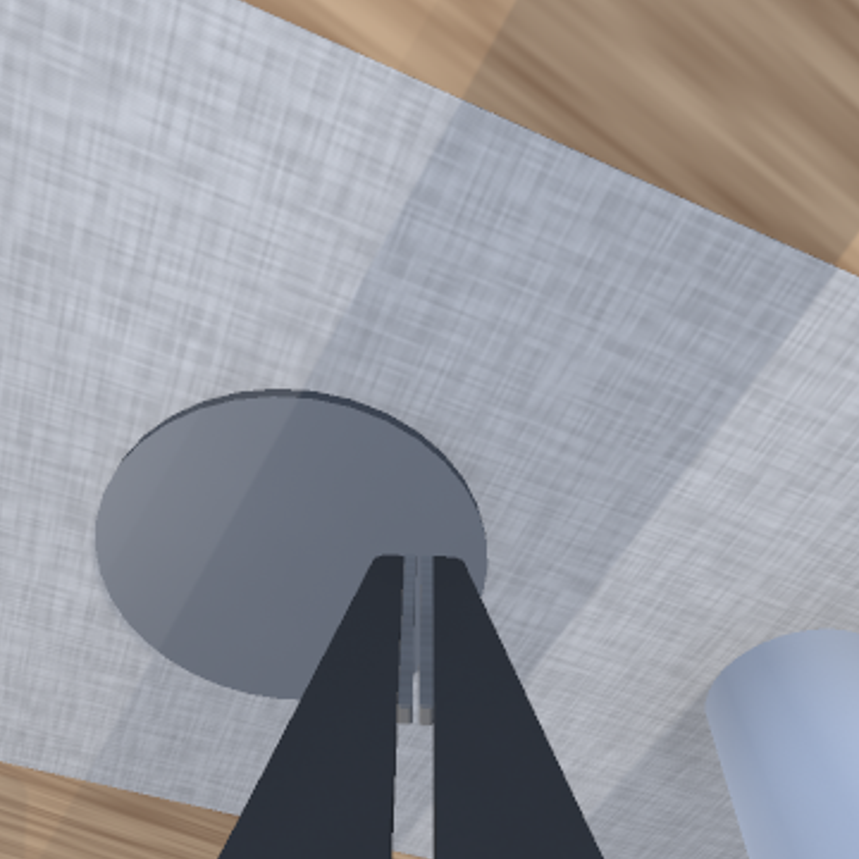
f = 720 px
Operator: Ignoring left-right and up-down, how far ahead of the fingers along the tool axis is the coaster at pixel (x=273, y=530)?
Robot: Around 2.8 cm
Operator: In gripper-forward terms, how far away is the spot at pixel (x=583, y=137) from the tips?
Robot: Around 3.4 cm
Operator: Which direction along each gripper axis, and how far, to get the fingertips on the spot at pixel (x=199, y=762)?
Robot: Left: 7.1 cm, down: 11.3 cm, forward: 3.2 cm
